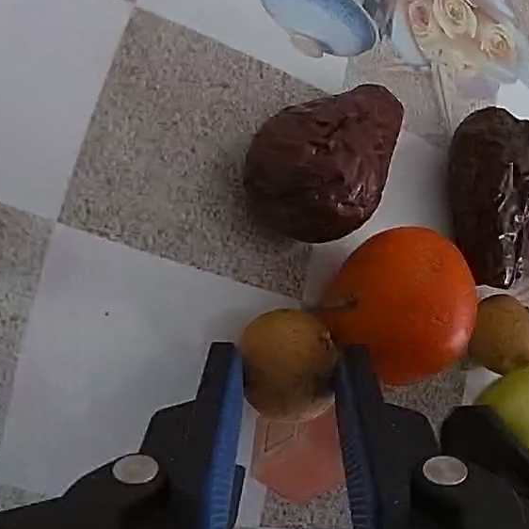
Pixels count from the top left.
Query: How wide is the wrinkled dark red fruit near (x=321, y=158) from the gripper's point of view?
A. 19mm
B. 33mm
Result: B
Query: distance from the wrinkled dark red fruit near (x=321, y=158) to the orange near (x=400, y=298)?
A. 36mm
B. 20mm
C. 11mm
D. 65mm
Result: A
